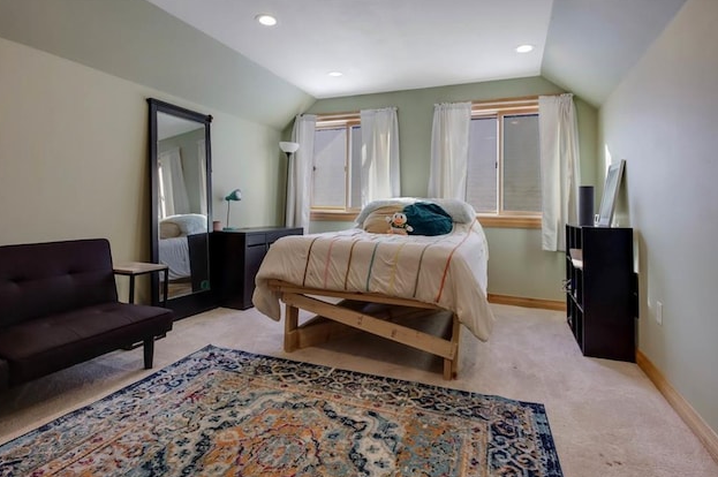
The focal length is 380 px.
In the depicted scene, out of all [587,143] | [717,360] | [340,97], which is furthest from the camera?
[340,97]

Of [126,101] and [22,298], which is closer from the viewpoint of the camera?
[22,298]

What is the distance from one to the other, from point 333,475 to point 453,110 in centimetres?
387

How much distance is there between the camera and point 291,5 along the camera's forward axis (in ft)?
8.83

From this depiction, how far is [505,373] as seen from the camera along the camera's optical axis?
7.86 feet

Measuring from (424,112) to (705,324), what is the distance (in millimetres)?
3442

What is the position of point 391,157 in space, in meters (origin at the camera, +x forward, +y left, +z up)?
(4.56, -0.39, 0.99)

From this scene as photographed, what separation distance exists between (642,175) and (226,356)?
122 inches

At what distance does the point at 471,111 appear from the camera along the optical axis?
4286mm

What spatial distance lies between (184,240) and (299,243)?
5.57 ft

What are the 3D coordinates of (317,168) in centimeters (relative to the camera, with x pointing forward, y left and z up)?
(516, 57, 96)

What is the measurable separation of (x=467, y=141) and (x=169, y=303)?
350 centimetres

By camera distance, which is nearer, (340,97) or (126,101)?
(126,101)

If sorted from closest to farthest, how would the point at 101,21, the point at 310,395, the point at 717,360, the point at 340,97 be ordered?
the point at 717,360
the point at 310,395
the point at 101,21
the point at 340,97

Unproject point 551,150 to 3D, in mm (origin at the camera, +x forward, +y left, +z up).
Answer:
(3916, -2014, 923)

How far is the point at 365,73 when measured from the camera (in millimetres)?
4030

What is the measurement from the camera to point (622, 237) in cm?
261

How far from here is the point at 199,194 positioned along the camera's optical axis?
3883 mm

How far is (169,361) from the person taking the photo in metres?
2.55

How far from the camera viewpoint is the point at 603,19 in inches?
94.4

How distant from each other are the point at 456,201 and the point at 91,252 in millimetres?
3182

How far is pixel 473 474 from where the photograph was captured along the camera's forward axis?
4.80 ft
